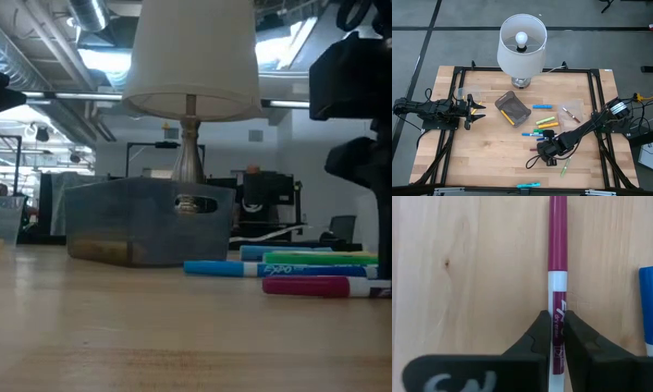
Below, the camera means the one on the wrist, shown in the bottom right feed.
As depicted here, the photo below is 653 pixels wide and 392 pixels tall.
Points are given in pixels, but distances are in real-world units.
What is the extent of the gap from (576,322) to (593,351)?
0.084 feet

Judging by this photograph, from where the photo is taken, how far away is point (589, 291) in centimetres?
10.4

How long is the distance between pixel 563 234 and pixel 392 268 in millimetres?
96

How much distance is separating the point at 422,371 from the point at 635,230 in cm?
12.4

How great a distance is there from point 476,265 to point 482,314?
0.092 feet

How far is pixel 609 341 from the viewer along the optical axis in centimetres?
6.5

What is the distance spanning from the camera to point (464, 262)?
101 mm

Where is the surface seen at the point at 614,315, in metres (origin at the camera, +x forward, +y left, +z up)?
(0.104, -0.057, -0.014)

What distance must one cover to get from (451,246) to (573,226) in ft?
0.234

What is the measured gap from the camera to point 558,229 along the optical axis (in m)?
0.095

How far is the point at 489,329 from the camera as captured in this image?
0.103m

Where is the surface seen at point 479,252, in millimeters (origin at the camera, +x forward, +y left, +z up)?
(101, 24, 23)

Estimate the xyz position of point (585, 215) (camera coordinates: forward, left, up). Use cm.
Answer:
(10.2, -3.8, 4.8)

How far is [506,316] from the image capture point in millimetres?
102

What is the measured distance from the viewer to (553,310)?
97 millimetres

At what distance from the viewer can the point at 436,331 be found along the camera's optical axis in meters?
0.105

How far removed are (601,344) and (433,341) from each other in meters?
0.091

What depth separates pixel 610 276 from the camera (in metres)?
0.103
